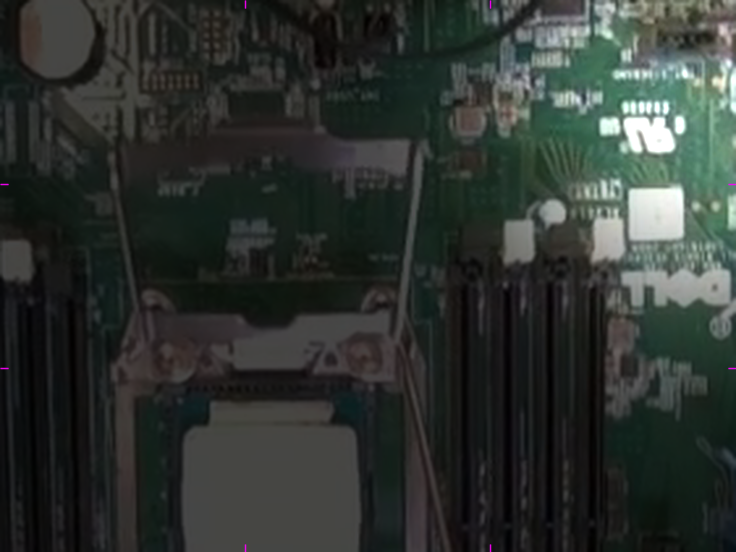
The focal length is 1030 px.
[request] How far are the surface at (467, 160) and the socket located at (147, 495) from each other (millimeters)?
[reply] 113
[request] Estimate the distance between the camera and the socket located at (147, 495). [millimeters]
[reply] 246
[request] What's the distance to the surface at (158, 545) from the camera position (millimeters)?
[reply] 246
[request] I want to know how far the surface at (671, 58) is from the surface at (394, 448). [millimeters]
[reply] 114
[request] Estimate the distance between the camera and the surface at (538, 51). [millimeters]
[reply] 258
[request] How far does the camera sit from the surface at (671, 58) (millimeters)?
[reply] 259
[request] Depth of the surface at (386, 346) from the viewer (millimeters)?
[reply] 249
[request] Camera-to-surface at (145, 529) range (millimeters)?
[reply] 246
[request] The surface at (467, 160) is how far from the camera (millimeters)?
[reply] 255
